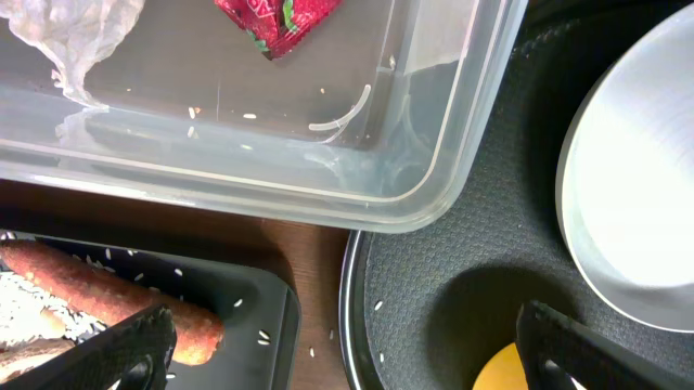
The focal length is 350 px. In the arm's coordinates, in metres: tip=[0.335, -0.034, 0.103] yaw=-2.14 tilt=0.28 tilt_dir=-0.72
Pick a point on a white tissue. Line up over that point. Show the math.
White tissue: pixel (76, 28)
Spot straight below the gripper: (338, 219)
Gap right in the image ≈ -0.119 m
Gap up in the image ≈ 0.096 m
Image right, in the arm's axes = (cos(yaw), sin(yaw)) = (cos(-2.14), sin(-2.14)) = (-0.539, -0.842)
Image up, in the arm's axes = (-sin(yaw), cos(yaw)) = (0.842, -0.539)
Move = gap right * image right + gap up * image up = -0.119 * (-0.539, -0.842) + 0.096 * (0.842, -0.539) = (0.145, 0.048) m
Goal = tip + move = (0.335, -0.034) + (0.145, 0.048) = (0.480, 0.014) m
Distance to move = sqrt(0.145^2 + 0.048^2) = 0.153 m
Lined up already (within 0.02 m)? 0.153 >= 0.02, so no
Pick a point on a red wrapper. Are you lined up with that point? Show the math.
Red wrapper: pixel (275, 21)
Spot straight below the gripper: (338, 219)
Gap right in the image ≈ -0.029 m
Gap up in the image ≈ 0.101 m
Image right, in the arm's axes = (cos(yaw), sin(yaw)) = (cos(-2.14), sin(-2.14)) = (-0.539, -0.842)
Image up, in the arm's axes = (-sin(yaw), cos(yaw)) = (0.842, -0.539)
Move = gap right * image right + gap up * image up = -0.029 * (-0.539, -0.842) + 0.101 * (0.842, -0.539) = (0.101, -0.030) m
Goal = tip + move = (0.335, -0.034) + (0.101, -0.030) = (0.436, -0.064) m
Distance to move = sqrt(0.101^2 + (-0.030)^2) = 0.105 m
Lined up (within 0.02 m)? 0.105 >= 0.02, so no
